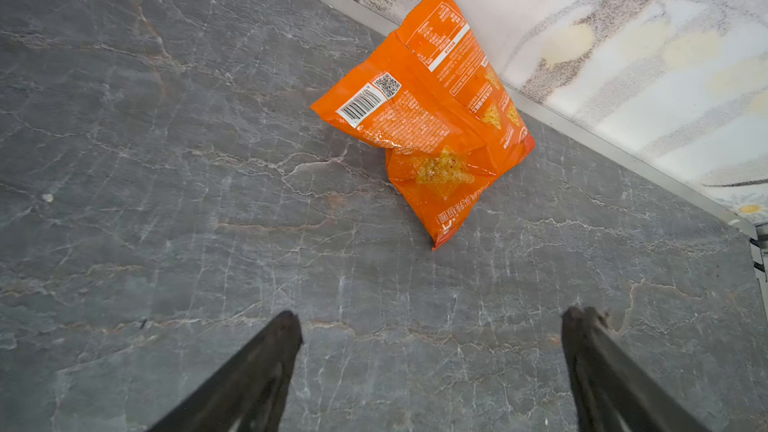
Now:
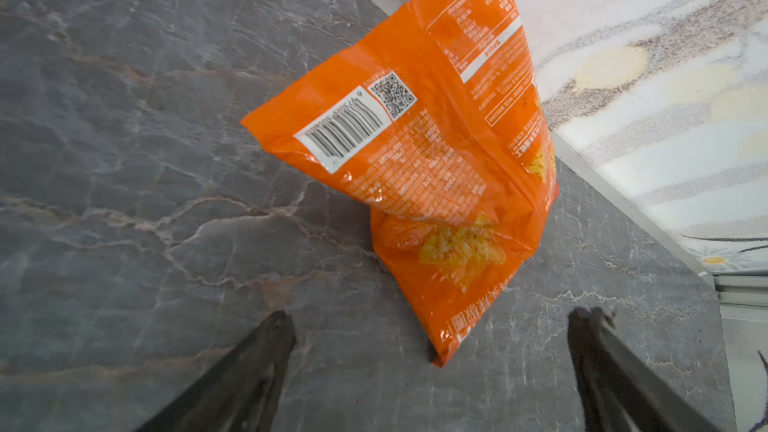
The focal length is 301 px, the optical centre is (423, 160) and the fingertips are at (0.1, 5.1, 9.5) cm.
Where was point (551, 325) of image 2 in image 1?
[533, 240]
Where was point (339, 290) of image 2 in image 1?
[370, 202]
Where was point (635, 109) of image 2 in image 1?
[601, 72]
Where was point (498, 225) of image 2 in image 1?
[462, 156]
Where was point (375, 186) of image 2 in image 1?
[377, 132]
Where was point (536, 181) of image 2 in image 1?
[488, 126]
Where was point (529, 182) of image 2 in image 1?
[482, 127]
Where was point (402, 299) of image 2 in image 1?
[410, 211]
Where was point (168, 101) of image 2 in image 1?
[276, 107]
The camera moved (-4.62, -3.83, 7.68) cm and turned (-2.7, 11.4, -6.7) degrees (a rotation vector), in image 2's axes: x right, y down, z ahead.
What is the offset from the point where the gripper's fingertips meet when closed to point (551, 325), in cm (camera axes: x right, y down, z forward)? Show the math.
Same point in image 1: (533, 240)
Lens distortion: small
With the camera's turn undone = (533, 240) rotated by (2.7, -11.4, 6.7) degrees = (460, 230)
Shift in y = 230 − 325 = -95 px
Pixels from centre = 230 − 160 = 70 px
Depth = (focal length × move down − pixels from centre × move ahead) ÷ shift = (301 × (-3.83) − 70 × 7.68) ÷ (-95) = (-1152.83 − 537.6) ÷ (-95) = -1690.43 ÷ (-95) = 17.8 cm
Right of the camera ≈ 7.6 cm
Down from the camera ≈ 9.1 cm
Offset = (right, down, depth) − fingertips = (7.6, 9.1, 17.8) − (0.1, 5.1, 9.5) = (7.5, 4.0, 8.3) cm
Would closing now pinch that exact spot? no
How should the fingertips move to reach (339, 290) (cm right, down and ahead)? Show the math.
Same point in image 1: (370, 202)
Lens distortion: small
With the camera's turn undone = (370, 202) rotated by (2.7, -11.4, 6.7) degrees = (302, 179)
Shift in y = 179 − 290 = -111 px
Pixels from centre = 179 − 160 = 19 px
Depth = (focal length × move down − pixels from centre × move ahead) ÷ shift = (301 × (-3.83) − 19 × 7.68) ÷ (-111) = (-1152.83 − 145.92) ÷ (-111) = -1298.75 ÷ (-111) = 11.7 cm
Right of the camera ≈ -3.3 cm
Down from the camera ≈ 4.7 cm
Offset = (right, down, depth) − fingertips = (-3.3, 4.7, 11.7) − (0.1, 5.1, 9.5) = (-3.4, -0.4, 2.2) cm
Would closing now pinch that exact spot? no
